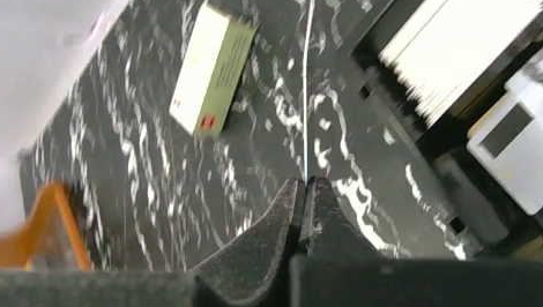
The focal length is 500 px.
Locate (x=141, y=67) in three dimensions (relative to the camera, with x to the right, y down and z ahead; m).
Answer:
(-0.159, -0.108, 0.642)

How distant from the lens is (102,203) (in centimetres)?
71.3

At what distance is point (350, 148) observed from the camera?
38.3 cm

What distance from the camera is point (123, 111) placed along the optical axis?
0.674 meters

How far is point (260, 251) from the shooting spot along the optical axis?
0.294ft

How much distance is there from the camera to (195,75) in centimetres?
48.4

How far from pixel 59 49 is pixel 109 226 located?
0.897ft

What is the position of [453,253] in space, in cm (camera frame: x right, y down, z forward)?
(11.8, 6.5, 31.6)

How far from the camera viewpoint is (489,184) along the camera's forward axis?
0.265 metres

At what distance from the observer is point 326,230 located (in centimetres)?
9.9

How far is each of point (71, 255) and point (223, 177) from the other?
36.3 centimetres

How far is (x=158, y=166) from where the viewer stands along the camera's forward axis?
603mm

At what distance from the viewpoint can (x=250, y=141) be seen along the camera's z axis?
476 millimetres

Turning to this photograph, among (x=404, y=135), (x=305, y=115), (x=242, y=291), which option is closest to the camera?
(x=242, y=291)

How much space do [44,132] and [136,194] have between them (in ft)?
1.129

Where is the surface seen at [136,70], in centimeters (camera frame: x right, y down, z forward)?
(-16.7, -10.5, 64.9)

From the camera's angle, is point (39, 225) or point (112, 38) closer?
point (112, 38)

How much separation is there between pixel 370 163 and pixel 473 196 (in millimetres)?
123

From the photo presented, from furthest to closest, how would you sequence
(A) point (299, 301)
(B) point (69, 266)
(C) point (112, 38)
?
(B) point (69, 266) → (C) point (112, 38) → (A) point (299, 301)

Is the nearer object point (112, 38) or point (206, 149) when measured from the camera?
point (206, 149)

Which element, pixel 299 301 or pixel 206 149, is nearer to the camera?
pixel 299 301

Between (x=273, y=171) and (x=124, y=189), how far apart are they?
11.35 inches

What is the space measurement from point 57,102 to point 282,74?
0.537 meters
